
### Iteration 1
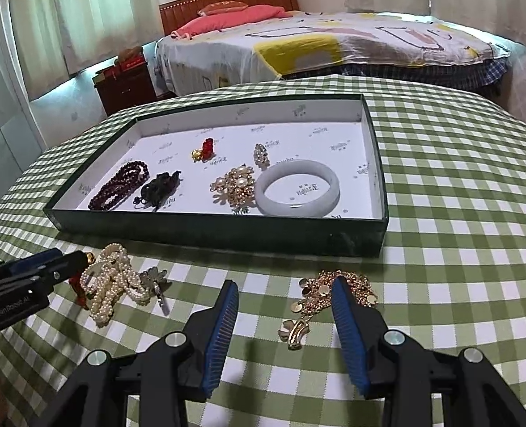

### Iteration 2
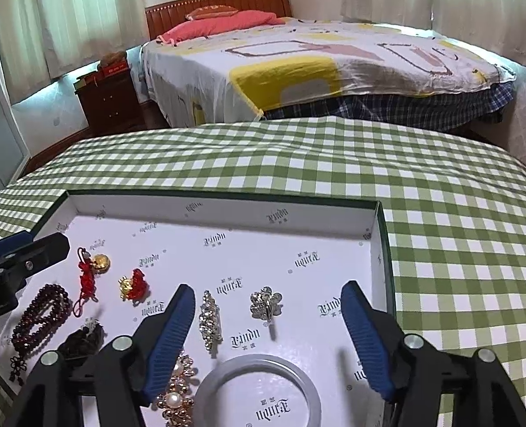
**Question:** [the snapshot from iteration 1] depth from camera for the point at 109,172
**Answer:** around 330 mm

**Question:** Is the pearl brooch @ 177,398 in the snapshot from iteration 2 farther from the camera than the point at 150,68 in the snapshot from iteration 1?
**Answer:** no

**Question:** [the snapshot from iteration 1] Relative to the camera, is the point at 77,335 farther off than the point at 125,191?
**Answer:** no

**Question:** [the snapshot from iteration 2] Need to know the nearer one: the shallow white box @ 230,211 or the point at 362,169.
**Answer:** the shallow white box @ 230,211

